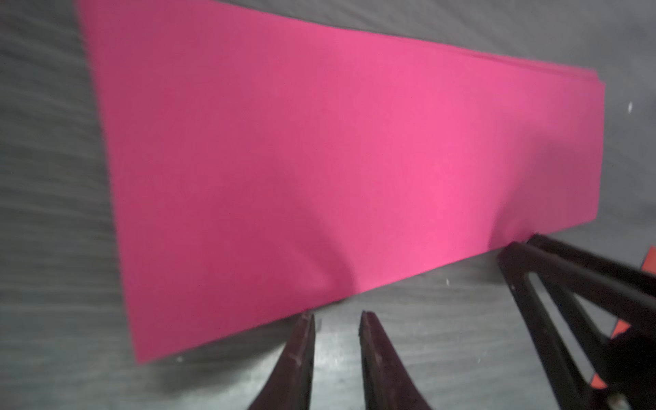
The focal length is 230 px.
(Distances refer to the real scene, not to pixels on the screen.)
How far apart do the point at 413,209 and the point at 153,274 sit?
10.3 cm

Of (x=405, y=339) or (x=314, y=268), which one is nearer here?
(x=314, y=268)

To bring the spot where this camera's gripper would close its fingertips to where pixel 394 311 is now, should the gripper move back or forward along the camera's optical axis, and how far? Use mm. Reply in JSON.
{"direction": "forward", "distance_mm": 21}

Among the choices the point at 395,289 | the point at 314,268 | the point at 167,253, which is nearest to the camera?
the point at 167,253

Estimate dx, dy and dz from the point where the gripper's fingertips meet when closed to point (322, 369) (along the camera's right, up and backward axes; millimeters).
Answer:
(-5, -21, -7)

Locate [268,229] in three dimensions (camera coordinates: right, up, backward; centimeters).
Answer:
(-2.3, -1.1, -8.3)

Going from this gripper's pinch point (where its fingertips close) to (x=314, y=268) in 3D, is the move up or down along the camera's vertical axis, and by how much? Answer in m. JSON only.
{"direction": "up", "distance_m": 0.024}

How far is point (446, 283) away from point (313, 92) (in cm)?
11.8

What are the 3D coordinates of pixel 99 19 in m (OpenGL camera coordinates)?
(-0.064, 0.046, -0.063)

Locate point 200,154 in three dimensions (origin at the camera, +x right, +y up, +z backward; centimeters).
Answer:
(-4.3, 1.3, -7.3)

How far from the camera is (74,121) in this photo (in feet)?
0.211

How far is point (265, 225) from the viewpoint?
0.083 metres

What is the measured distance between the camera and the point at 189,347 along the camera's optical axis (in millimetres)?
78

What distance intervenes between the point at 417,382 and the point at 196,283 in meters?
0.126

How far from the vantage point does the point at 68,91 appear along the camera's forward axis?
0.063 metres

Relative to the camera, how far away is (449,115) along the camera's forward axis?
0.113m

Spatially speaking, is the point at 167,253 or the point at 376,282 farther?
the point at 376,282

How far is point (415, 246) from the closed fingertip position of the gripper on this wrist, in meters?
0.052

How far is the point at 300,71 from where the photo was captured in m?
0.085

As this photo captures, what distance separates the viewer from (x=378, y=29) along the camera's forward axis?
10.0cm

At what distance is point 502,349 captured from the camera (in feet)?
0.515

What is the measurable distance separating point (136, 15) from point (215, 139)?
0.122 ft

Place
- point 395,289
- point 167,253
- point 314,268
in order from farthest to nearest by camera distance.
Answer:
point 395,289 > point 314,268 > point 167,253

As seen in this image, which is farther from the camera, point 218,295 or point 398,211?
point 398,211

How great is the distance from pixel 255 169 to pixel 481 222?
0.124 m

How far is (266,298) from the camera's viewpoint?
0.086 meters

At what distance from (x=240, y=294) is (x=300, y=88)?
0.240ft
